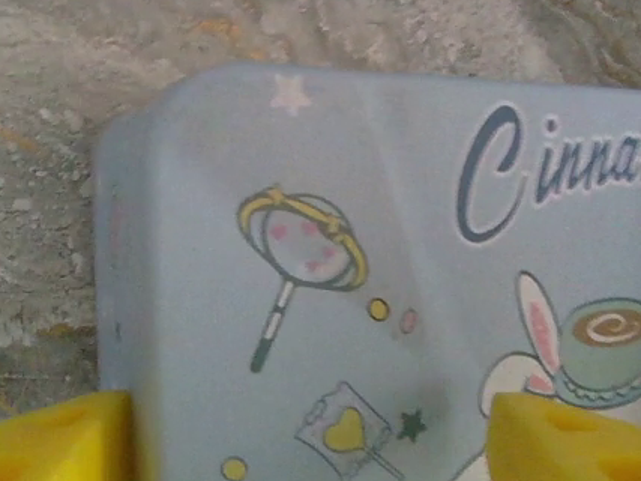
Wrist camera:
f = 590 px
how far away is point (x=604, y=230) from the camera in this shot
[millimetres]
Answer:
Maybe 124 mm.
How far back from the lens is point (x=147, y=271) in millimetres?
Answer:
The camera is 82 mm from point (x=147, y=271).
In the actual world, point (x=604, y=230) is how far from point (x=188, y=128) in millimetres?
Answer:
Looks like 90 mm.
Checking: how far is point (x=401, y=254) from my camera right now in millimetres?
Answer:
Depth: 100 mm.
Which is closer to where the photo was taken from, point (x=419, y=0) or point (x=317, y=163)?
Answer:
The closer one is point (x=317, y=163).
